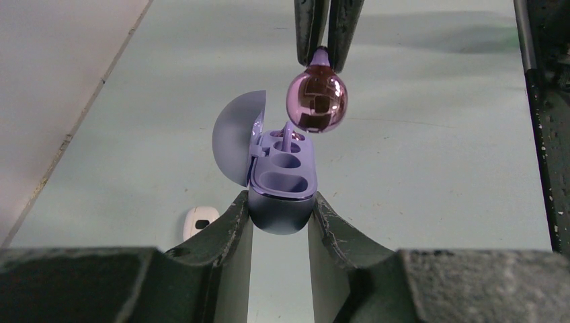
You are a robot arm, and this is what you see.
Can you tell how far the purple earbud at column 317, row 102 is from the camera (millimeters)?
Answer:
Maybe 82 mm.
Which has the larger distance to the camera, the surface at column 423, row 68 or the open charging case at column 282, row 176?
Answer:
The surface at column 423, row 68, it's more distant.
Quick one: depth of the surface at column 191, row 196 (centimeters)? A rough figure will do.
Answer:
Roughly 41 cm.
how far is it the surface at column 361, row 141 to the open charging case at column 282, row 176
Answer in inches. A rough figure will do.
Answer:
Somewhere around 12 in.
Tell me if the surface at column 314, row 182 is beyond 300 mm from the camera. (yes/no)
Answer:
no
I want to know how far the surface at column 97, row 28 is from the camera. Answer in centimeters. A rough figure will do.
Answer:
The surface at column 97, row 28 sits about 55 cm away.
